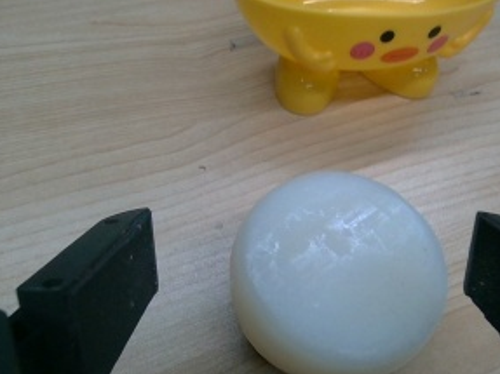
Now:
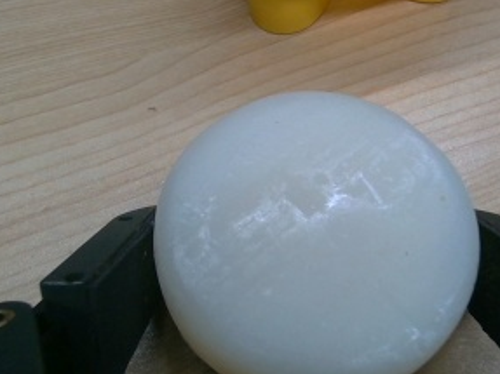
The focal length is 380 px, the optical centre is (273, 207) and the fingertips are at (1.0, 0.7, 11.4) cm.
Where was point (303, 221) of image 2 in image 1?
[337, 260]
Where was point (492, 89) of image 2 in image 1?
[457, 168]
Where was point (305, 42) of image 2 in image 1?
[319, 122]
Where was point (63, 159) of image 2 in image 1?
[133, 203]
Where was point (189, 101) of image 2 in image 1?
[231, 163]
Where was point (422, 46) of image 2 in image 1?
[406, 131]
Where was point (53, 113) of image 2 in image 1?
[123, 166]
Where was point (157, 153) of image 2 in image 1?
[208, 203]
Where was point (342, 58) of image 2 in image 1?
[347, 137]
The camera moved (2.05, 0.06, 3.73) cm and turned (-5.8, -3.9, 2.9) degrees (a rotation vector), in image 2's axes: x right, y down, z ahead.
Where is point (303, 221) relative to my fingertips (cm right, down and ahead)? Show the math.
In image 1: (337, 260)
Lens distortion: small
With the camera's turn undone = (337, 260) rotated by (5.8, 3.9, -2.9) degrees = (365, 218)
Shift in x = 365 − 303 = 62 px
Pixels from centre = 365 − 273 = 92 px
Depth = (focal length × move right − pixels from centre × move ahead) / shift = (380 × 2.05 − 92 × 3.73) / 62 = (779 − 343.16) / 62 = 435.84 / 62 = 7.0 cm
Right of the camera = (x − centre x) × depth / focal length = (303 − 273) × 7.0 / 380 = 0.6 cm
Down from the camera = (y − centre y) × depth / focal length = (221 − 207) × 7.0 / 380 = 0.3 cm
From the fingertips = (right, down, depth) − fingertips = (0.6, 0.3, 7.0) − (1.0, 0.7, 11.4) = (-0.4, -0.4, -4.4) cm
Between the fingers? maybe
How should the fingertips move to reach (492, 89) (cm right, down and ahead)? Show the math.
In image 1: (457, 168)
Lens distortion: small
With the camera's turn undone = (457, 168) rotated by (5.8, 3.9, -2.9) degrees = (490, 116)
Shift in y = 116 − 89 = 27 px
Pixels from centre = 116 − 207 = -91 px
Depth = (focal length × move down − pixels from centre × move ahead) / shift = (380 × 0.06 − (-91) × 3.73) / 27 = (22.8 − (-339.43)) / 27 = 362.23 / 27 = 13.4 cm
Right of the camera = (x − centre x) × depth / focal length = (492 − 273) × 13.4 / 380 = 7.7 cm
Down from the camera = (y − centre y) × depth / focal length = (89 − 207) × 13.4 / 380 = -4.2 cm
From the fingertips = (right, down, depth) − fingertips = (7.7, -4.2, 13.4) − (1.0, 0.7, 11.4) = (6.7, -4.9, 2.0) cm
Between the fingers? no
